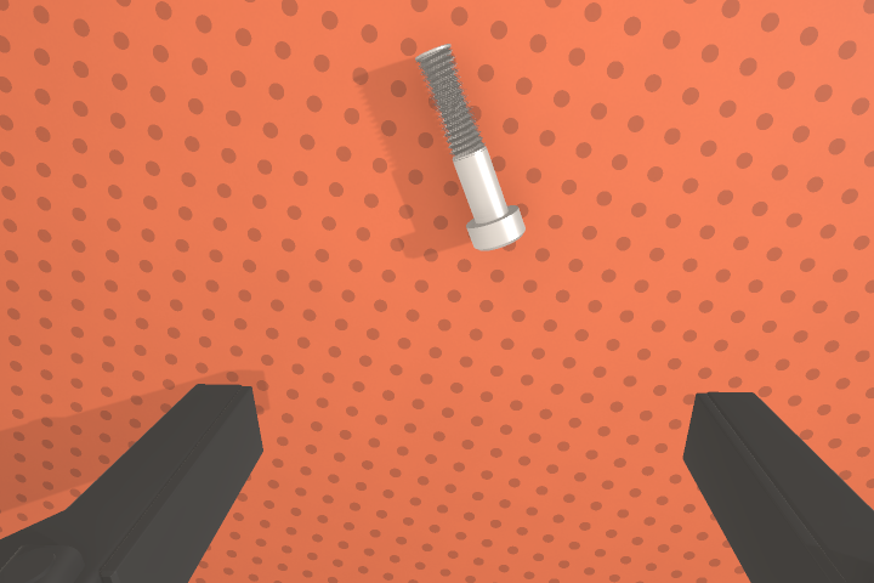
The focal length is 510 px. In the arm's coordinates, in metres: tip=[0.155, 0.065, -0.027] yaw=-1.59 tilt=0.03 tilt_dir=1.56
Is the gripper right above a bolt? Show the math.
Bolt: at (470, 157)
Spot straight below the gripper: (479, 281)
Gap right in the picture ≈ -0.003 m
Gap up in the picture ≈ 0.039 m
Picture right, in the arm's axes = (cos(yaw), sin(yaw)) = (cos(-1.59), sin(-1.59)) = (-0.019, -1.000)
Picture up, in the arm's axes = (-sin(yaw), cos(yaw)) = (1.000, -0.019)
Move = gap right × picture right + gap up × picture up = -0.003 × (-0.019, -1.000) + 0.039 × (1.000, -0.019) = (0.039, 0.002) m
Target = tip + move = (0.155, 0.065) + (0.039, 0.002) = (0.194, 0.067) m
Length of the move = √(0.039² + 0.002²) = 0.039 m
Lined up (within 0.02 m)? 0.039 ≥ 0.02, so no
